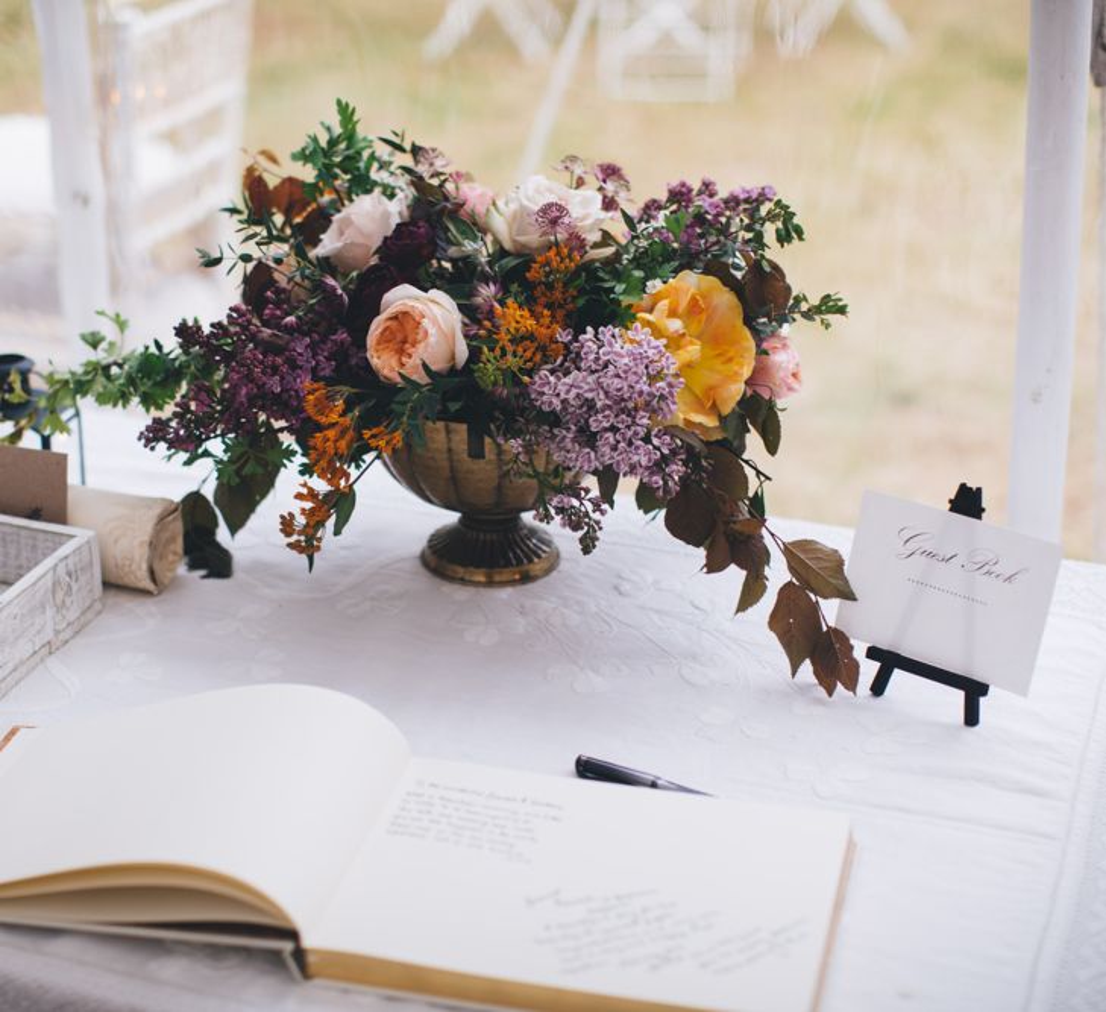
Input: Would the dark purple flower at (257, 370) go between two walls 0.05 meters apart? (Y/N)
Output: N
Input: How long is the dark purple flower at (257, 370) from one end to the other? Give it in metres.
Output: approx. 0.2 meters
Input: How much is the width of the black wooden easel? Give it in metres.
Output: approx. 0.1 meters
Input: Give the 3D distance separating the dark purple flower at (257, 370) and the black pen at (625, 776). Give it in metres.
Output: approx. 0.4 meters
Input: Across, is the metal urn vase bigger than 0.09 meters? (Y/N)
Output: Y
